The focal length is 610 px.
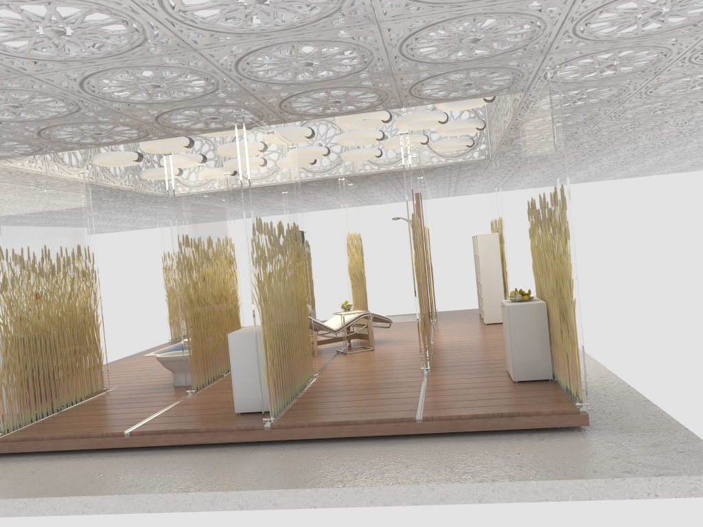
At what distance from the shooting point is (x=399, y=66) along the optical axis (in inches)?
192

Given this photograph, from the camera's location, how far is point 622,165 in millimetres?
13791

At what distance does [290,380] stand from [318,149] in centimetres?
496

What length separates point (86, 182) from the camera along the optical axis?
708cm

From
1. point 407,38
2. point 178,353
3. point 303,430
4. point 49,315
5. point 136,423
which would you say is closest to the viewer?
point 407,38

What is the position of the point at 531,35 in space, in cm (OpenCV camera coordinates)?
(130, -165, 441)

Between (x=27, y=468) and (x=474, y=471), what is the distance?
3.61m

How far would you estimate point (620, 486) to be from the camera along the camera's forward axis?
368 centimetres

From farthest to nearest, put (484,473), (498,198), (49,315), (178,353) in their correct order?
(498,198), (178,353), (49,315), (484,473)

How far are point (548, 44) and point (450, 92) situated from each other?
4.26ft

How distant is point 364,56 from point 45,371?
172 inches

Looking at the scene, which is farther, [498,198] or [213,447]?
[498,198]

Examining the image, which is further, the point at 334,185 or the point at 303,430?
the point at 334,185

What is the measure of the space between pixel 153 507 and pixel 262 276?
6.33 feet

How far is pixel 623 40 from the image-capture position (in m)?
4.72

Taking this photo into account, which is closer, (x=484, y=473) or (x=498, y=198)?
(x=484, y=473)

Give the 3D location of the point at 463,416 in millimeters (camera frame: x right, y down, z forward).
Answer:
(875, 1198, 4775)

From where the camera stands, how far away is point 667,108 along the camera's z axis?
7642 mm

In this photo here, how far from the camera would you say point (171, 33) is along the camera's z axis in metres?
3.75

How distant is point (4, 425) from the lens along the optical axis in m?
5.46

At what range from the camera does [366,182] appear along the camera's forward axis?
12471 mm

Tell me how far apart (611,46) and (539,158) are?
3.37 ft

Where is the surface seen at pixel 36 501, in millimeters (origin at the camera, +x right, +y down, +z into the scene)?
(-2212, 1672, 4278)
